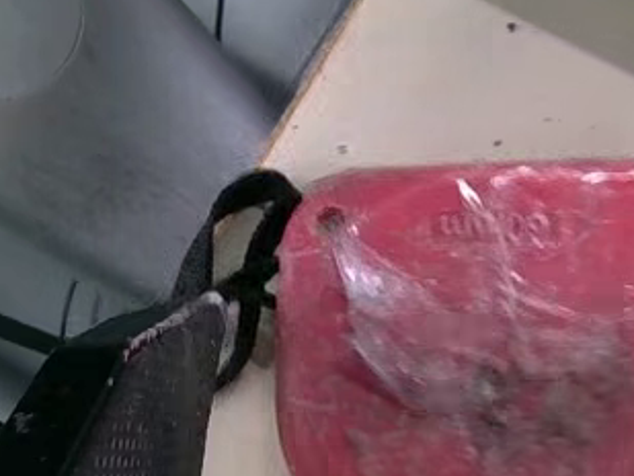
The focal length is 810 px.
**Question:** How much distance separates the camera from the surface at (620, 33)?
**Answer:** about 122 mm

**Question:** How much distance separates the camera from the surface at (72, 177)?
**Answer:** about 245 mm

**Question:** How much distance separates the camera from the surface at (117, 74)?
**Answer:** about 243 mm

